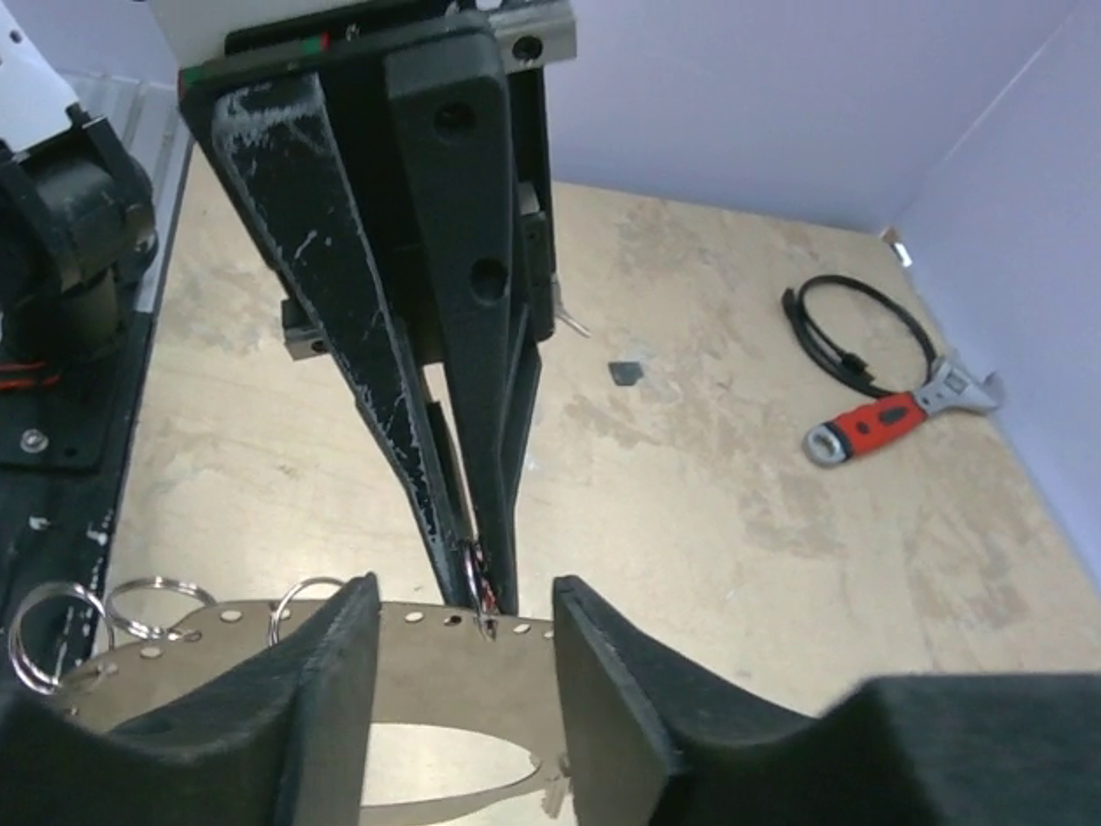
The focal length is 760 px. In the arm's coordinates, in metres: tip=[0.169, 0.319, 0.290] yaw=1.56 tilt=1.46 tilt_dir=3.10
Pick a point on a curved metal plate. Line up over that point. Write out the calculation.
Curved metal plate: pixel (465, 683)
Where the gripper would land: (324, 819)
Error right in the image ~ 0.012 m
Error up in the image ~ -0.007 m (measured in the arm's xy plane; from this camera angle, the point appears above the landing spot)
Image right, in the arm's axes = (cos(yaw), sin(yaw)) = (cos(1.56), sin(1.56)) = (0.011, 1.000)
Image up, in the arm's axes = (-sin(yaw), cos(yaw)) = (-1.000, 0.011)
Move = error right * image right + error up * image up = 0.012 * (0.011, 1.000) + (-0.007) * (-1.000, 0.011) = (0.007, 0.012) m
Goal = tip + move = (0.169, 0.319) + (0.007, 0.012) = (0.176, 0.331) m
Length of the move = sqrt(0.007**2 + 0.012**2) = 0.014 m
Lined up before the move (within 0.02 m)? 0.014 < 0.02, so yes
